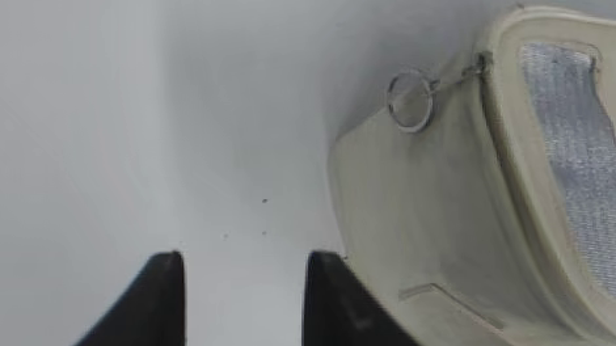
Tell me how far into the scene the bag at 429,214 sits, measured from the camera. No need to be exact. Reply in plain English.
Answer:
Roughly 27 centimetres.
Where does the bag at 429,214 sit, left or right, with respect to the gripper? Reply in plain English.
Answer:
Hmm, right.
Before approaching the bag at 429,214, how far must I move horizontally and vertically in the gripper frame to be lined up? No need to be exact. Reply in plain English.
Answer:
Move the gripper 8 centimetres right and 6 centimetres down.
